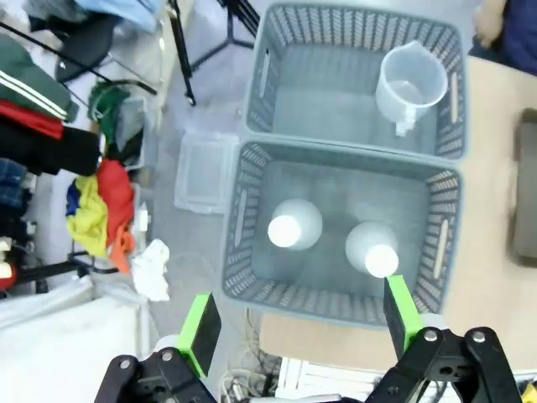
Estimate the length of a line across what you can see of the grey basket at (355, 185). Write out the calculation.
Real span ≈ 22.5 cm
Opposite edges: (329, 319), (354, 147)
Apparent span = sqrt((354 - 329)^2 + (319 - 147)^2) = 174 px
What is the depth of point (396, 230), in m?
0.468
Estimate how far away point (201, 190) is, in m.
1.457
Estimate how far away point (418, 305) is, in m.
0.422
